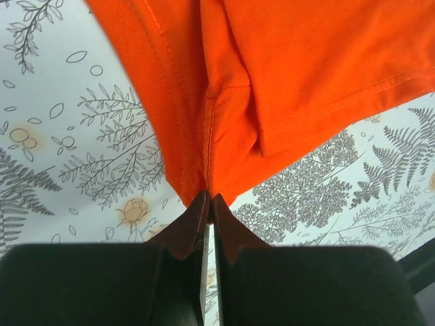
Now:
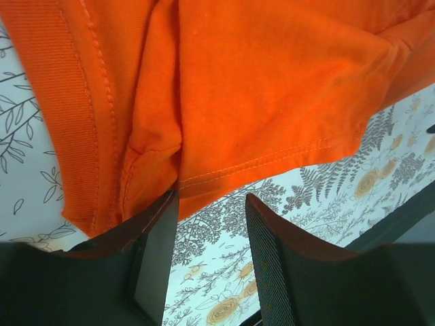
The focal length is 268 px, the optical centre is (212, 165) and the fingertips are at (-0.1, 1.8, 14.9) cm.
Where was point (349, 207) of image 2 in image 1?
[425, 200]
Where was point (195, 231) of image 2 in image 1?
[276, 221]
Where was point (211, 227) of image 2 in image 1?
[288, 218]
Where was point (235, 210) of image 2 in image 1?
[307, 204]
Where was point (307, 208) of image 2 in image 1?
[376, 201]
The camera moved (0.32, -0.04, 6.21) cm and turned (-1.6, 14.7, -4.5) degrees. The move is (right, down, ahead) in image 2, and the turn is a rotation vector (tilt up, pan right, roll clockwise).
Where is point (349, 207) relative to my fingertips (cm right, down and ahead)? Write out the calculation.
In image 1: (425, 200)
Lens distortion: small, but the point shifts too little to triangulate reliably
Depth ≈ 31.7 cm
Right of the camera ≈ 16.4 cm
Down from the camera ≈ 5.0 cm
Offset = (right, down, depth) - fingertips = (16.4, 5.0, 31.7) - (-0.1, 1.8, 14.9) = (16.5, 3.2, 16.8) cm
Between the fingers? no
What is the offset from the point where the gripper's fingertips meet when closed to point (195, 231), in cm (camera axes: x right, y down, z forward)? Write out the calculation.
In image 1: (276, 221)
Lens distortion: small
Corrected for the turn = (276, 221) rotated by (1.6, -14.7, 4.5) degrees = (202, 214)
Shift in y = 214 - 231 = -17 px
Pixels from centre = 214 - 165 = 49 px
Depth = (focal length × move down - pixels from centre × move ahead) / shift = (268 × (-0.04) - 49 × 6.21) / (-17) = (-10.72 - 304.29) / (-17) = -315.01 / (-17) = 18.5 cm
Right of the camera = (x - centre x) × depth / focal length = (195 - 212) × 18.5 / 268 = -1.2 cm
Down from the camera = (y - centre y) × depth / focal length = (231 - 165) × 18.5 / 268 = 4.6 cm
Offset = (right, down, depth) - fingertips = (-1.2, 4.6, 18.5) - (-0.1, 1.8, 14.9) = (-1.1, 2.8, 3.6) cm
Between the fingers? no
